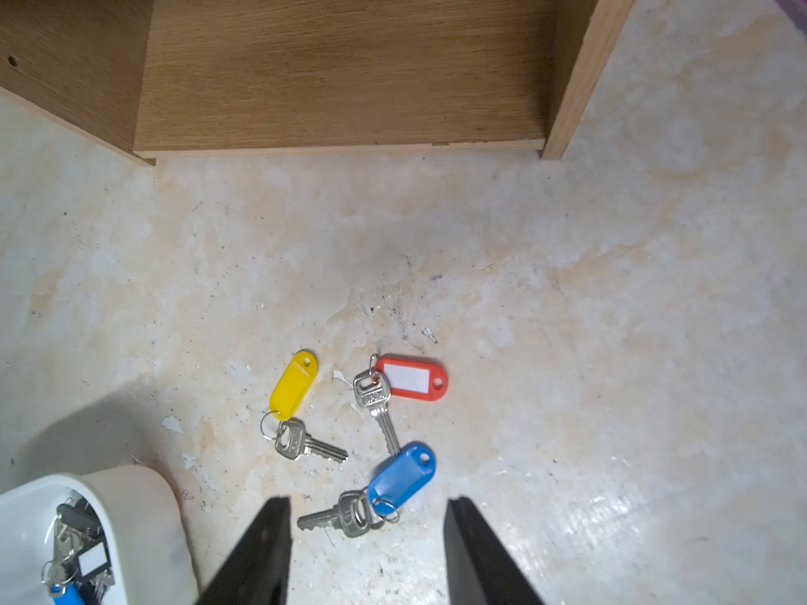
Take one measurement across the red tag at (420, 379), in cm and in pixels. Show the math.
Real span ≈ 3.9 cm
Edge pixels: (386, 376), (448, 382)
Span in pixels = √((448 − 386)² + (382 − 376)²) = 62 px
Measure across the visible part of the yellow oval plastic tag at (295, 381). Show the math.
Real span ≈ 4.9 cm
Edge pixels: (276, 417), (311, 353)
Span in pixels = √((311 − 276)² + (417 − 353)²) = 73 px
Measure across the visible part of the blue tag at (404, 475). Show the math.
Real span ≈ 5.0 cm
Edge pixels: (373, 507), (430, 450)
Span in pixels = √((430 − 373)² + (507 − 450)²) = 81 px
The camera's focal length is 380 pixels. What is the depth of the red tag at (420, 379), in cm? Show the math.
Distance = focal length × real span ÷ span in pixels = 380 × 3.9 ÷ 62 = 23.9 cm
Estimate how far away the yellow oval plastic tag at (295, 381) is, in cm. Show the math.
Distance = focal length × real span ÷ span in pixels = 380 × 4.9 ÷ 73 = 25.5 cm
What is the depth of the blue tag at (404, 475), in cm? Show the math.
Distance = focal length × real span ÷ span in pixels = 380 × 5.0 ÷ 81 = 23.5 cm
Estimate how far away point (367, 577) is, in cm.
24.2
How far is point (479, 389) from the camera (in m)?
0.231
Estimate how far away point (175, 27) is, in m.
0.294
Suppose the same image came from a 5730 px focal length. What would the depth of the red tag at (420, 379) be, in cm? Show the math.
Distance = focal length × real span ÷ span in pixels = 5730 × 3.9 ÷ 62 = 360.4 cm
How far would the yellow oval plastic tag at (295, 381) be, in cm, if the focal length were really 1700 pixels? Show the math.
Distance = focal length × real span ÷ span in pixels = 1700 × 4.9 ÷ 73 = 114.1 cm
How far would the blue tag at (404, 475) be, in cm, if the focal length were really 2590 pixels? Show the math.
Distance = focal length × real span ÷ span in pixels = 2590 × 5.0 ÷ 81 = 159.9 cm
